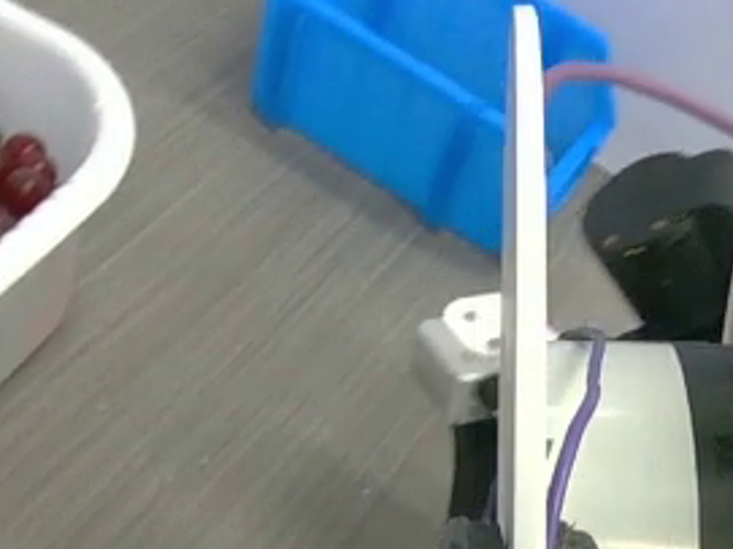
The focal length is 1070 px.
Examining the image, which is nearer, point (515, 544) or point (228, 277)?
point (515, 544)

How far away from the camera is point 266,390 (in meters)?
0.642

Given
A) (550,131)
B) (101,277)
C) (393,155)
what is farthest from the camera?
(550,131)

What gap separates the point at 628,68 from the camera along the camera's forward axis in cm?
84.5

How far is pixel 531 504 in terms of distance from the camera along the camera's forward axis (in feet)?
0.364

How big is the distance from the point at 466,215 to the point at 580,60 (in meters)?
0.142

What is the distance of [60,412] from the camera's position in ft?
1.980

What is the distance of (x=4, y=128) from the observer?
616 millimetres

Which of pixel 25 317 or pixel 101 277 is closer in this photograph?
pixel 25 317

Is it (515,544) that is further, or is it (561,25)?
(561,25)

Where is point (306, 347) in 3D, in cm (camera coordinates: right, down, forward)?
(-3.5, 4.6, 67.0)

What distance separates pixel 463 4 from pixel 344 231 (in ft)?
0.666

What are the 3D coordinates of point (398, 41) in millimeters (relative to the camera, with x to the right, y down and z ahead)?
(28, -178, 859)

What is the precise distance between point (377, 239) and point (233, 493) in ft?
0.733

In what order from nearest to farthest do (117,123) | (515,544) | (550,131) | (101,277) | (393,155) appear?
(515,544) → (117,123) → (101,277) → (393,155) → (550,131)

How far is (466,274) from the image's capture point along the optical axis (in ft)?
2.425

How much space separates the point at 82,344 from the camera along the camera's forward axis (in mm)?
636

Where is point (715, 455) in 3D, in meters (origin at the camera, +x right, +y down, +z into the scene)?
(0.058, 0.030, 0.170)

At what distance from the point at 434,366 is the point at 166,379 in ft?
0.879

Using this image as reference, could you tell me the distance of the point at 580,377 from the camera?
0.183 m

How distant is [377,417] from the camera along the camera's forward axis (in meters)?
0.646

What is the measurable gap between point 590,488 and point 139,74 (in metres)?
0.672

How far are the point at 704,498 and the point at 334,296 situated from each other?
540mm
